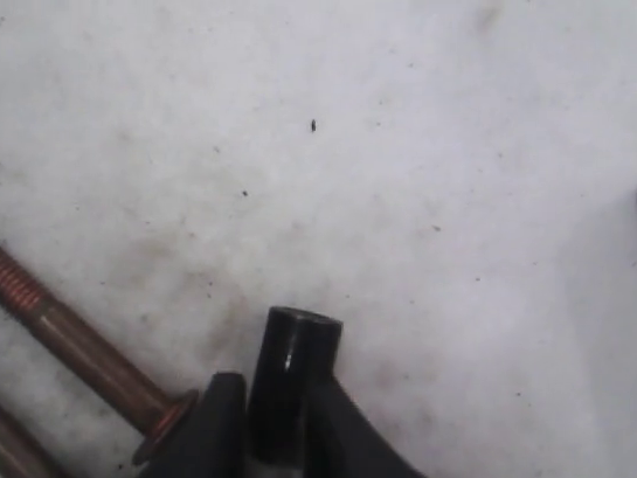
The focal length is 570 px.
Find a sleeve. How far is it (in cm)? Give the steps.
Position in the image: (295, 364)
Opposite edges: (272, 464), (307, 312)
Apparent span = sqrt((307 - 272)**2 + (464 - 312)**2) = 156 px
Physical span ~ 3.4 cm
Depth = focal length * physical span / apparent span = 570 * 3.4 / 156 = 12.4 cm
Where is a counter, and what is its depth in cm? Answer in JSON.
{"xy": [462, 175], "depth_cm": 14.7}
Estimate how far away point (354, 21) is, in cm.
14.3
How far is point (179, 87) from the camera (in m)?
0.136
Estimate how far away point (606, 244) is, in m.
0.153
